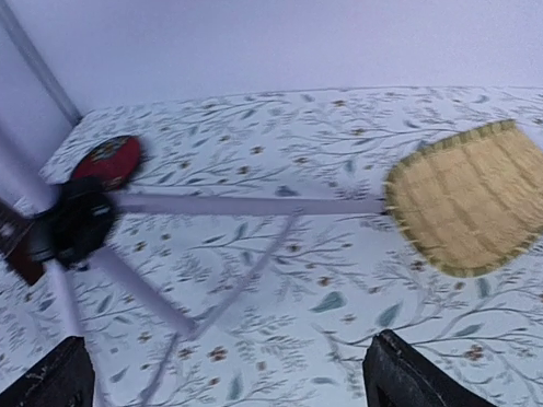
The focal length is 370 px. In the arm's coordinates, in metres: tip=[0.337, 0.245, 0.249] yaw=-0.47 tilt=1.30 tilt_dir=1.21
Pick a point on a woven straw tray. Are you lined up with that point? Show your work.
Woven straw tray: pixel (480, 195)
Spot straight below the gripper: below the image
Gap right in the image ≈ 0.200 m
Gap up in the image ≈ 0.189 m
Image right, in the arm's axes = (cos(yaw), sin(yaw)) = (cos(-0.47), sin(-0.47)) = (0.892, -0.453)
Image up, in the arm's axes = (-sin(yaw), cos(yaw)) = (0.453, 0.892)
Move = gap right × image right + gap up × image up = 0.200 × (0.892, -0.453) + 0.189 × (0.453, 0.892) = (0.264, 0.078) m
Goal = tip + move = (0.337, 0.245) + (0.264, 0.078) = (0.601, 0.323) m
Distance to move = √(0.264² + 0.078²) = 0.275 m
Lined up (within 0.02 m)? 0.275 ≥ 0.02, so no
